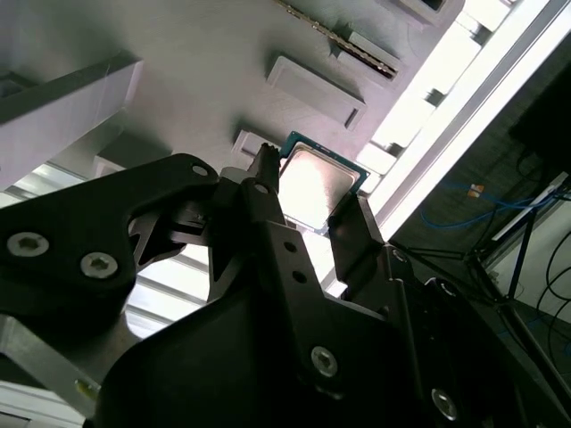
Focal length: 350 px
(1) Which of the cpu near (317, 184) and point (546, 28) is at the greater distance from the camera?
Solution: Point (546, 28).
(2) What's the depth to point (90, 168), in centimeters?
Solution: 24.3 cm.
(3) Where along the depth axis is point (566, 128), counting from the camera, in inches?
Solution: 37.6 in.
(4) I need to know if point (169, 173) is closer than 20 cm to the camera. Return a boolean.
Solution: True
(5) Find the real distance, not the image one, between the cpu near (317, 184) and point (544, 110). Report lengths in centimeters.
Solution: 118.2 cm.
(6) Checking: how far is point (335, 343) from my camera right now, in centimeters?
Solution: 7.0 cm.
